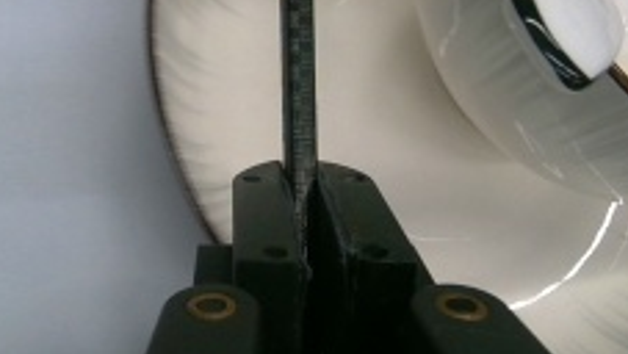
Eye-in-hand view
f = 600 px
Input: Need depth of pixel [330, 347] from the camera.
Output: Approx. 8.8 centimetres.
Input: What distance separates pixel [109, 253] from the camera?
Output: Approx. 14.1 centimetres.
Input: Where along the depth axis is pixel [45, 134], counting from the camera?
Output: Approx. 14.3 centimetres.
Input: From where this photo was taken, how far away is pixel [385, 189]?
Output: Approx. 16.9 centimetres.
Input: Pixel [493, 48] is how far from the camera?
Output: Approx. 12.6 centimetres.
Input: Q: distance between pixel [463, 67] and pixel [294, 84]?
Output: Approx. 5.2 centimetres.
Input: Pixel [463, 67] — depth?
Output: Approx. 13.8 centimetres.
